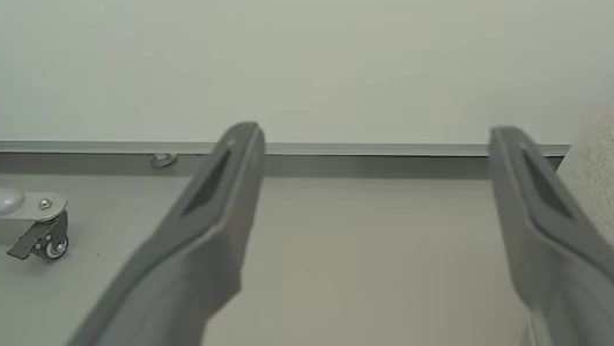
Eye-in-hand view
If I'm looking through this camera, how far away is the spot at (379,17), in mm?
roughly 656 millimeters
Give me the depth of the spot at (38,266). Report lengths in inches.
roughly 31.2 inches
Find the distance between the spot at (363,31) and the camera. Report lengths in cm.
roughly 67.0 centimeters
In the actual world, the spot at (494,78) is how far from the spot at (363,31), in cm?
roughly 17.4 centimeters
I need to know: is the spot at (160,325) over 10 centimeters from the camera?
no
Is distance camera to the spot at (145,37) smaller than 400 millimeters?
no
